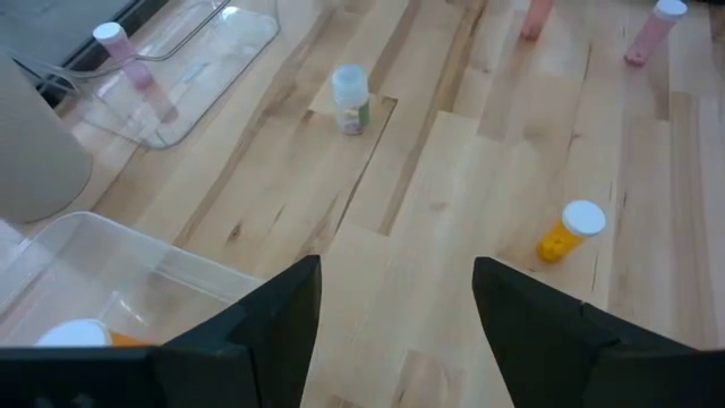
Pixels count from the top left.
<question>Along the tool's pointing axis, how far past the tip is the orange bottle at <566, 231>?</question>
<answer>13.9 cm from the fingertips.</answer>
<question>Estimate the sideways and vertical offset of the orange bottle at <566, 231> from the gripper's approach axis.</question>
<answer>It's 13.1 cm right and 4.8 cm down in the gripper's frame.</answer>
